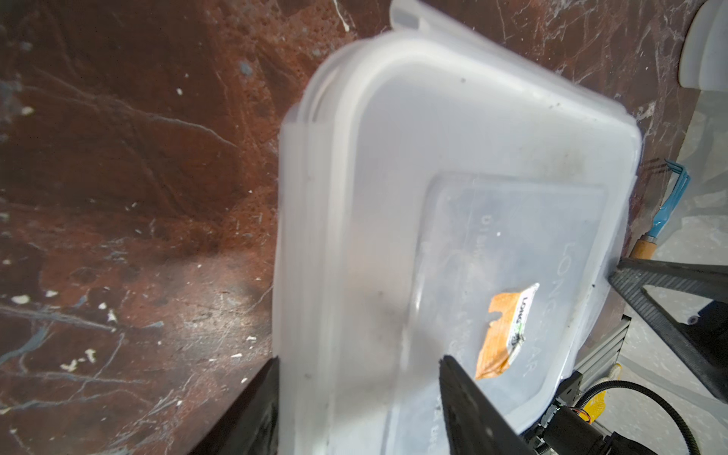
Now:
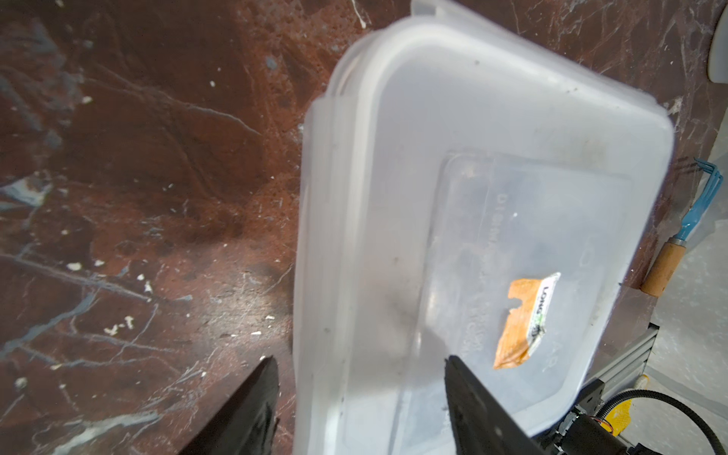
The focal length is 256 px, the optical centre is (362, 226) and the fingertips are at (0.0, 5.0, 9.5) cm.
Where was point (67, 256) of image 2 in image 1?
[11, 288]
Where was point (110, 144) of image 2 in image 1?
[59, 161]
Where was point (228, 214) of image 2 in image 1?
[202, 232]
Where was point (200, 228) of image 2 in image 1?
[170, 249]
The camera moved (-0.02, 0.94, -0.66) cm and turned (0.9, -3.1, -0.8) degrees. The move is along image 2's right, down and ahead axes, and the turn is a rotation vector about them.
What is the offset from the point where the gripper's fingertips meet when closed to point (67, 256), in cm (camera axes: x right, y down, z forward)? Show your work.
In image 1: (11, 288)
Lens distortion: small
With the camera's turn undone = (11, 288) rotated by (-0.9, 3.1, 0.8) degrees = (46, 283)
Parallax in y = 283 - 256 = 27 px
Pixels from centre = 283 - 226 = 57 px
Depth = (focal length * move down - pixels from centre * move ahead) / parallax = (256 * 0.94 - 57 * (-0.66)) / 27 = (240.64 - (-37.62)) / 27 = 278.26 / 27 = 10.3 cm
Right of the camera = (x - centre x) * depth / focal length = (67 - 362) * 10.3 / 256 = -11.9 cm
Down from the camera = (y - centre y) * depth / focal length = (256 - 226) * 10.3 / 256 = 1.2 cm
From the fingertips = (right, down, depth) - fingertips = (-11.9, 1.2, 10.3) - (0.0, 5.0, 9.5) = (-11.9, -3.8, 0.8) cm
Between the fingers? no
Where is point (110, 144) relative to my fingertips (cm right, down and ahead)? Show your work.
In image 1: (59, 161)
Lens distortion: small
With the camera's turn undone = (59, 161) rotated by (-0.9, 3.1, 0.8) degrees = (92, 165)
Parallax in y = 165 - 144 = 21 px
Pixels from centre = 165 - 226 = -61 px
Depth = (focal length * move down - pixels from centre * move ahead) / parallax = (256 * 0.94 - (-61) * (-0.66)) / 21 = (240.64 - 40.26) / 21 = 200.38 / 21 = 9.5 cm
Right of the camera ~ -9.4 cm
Down from the camera ~ -2.9 cm
From the fingertips = (right, down, depth) - fingertips = (-9.4, -2.9, 9.5) - (0.0, 5.0, 9.5) = (-9.4, -7.9, 0.0) cm
Between the fingers? no
